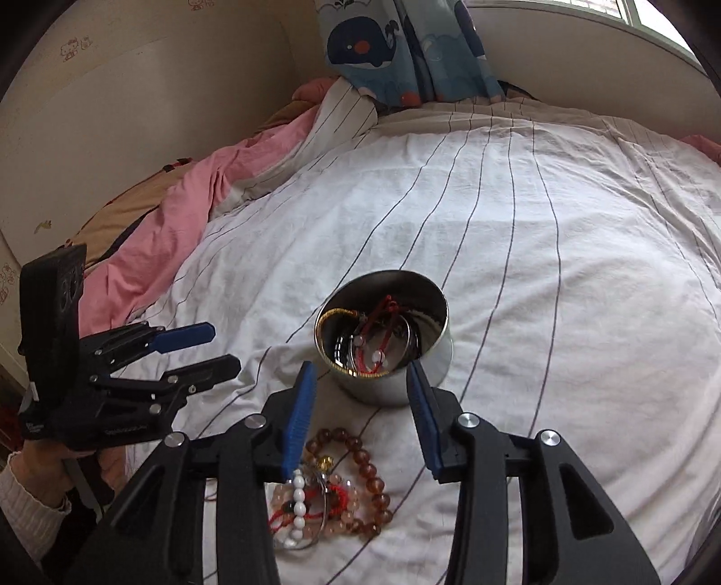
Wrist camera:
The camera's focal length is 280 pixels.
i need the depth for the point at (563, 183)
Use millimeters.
334 mm
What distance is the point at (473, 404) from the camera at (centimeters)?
16.7 cm
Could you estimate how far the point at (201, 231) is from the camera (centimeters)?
44.1 cm
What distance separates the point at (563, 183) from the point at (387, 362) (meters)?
0.411 m
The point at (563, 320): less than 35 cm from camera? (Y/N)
Y
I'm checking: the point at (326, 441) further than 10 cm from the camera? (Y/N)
Y
